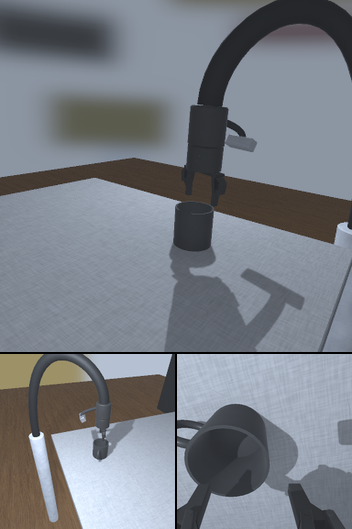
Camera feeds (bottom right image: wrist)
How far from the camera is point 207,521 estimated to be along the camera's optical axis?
29.9cm

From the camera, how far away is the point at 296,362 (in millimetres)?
186

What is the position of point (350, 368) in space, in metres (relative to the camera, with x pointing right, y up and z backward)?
(0.099, 0.084, -0.191)

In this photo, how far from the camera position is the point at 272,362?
0.603 feet

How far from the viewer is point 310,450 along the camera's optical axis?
0.237 meters

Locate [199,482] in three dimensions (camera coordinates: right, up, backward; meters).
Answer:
(-0.067, -0.043, -0.156)

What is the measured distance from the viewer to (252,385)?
0.637ft

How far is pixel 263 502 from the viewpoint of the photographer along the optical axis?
0.920ft

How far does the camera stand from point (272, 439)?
8.94 inches

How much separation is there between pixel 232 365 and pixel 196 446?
0.103 m

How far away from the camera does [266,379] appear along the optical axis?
0.191 metres

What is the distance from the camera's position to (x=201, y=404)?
20.1 centimetres

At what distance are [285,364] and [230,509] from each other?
25.6 cm

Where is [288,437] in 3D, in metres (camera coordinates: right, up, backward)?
(0.034, 0.006, -0.226)
